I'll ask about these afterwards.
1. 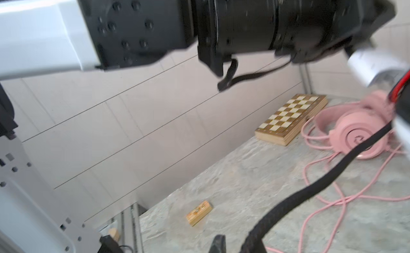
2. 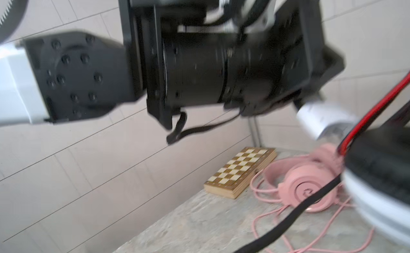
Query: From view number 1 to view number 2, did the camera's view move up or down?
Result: up
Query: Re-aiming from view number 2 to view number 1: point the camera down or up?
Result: down
